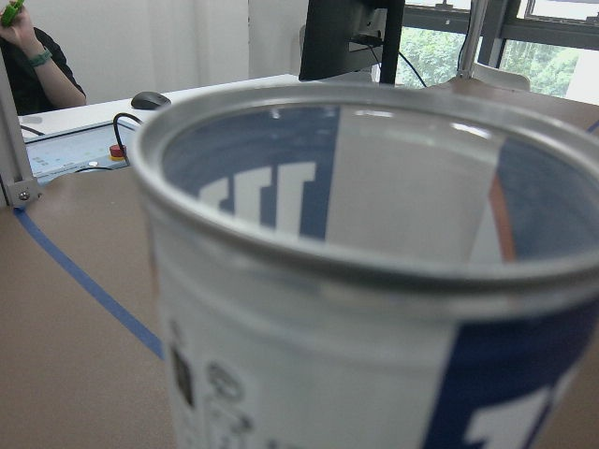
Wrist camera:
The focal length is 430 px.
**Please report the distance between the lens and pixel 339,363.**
0.087 meters

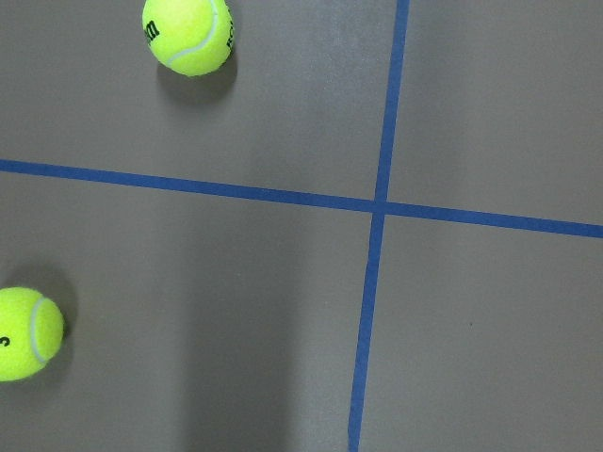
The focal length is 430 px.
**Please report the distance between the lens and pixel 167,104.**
0.366 meters

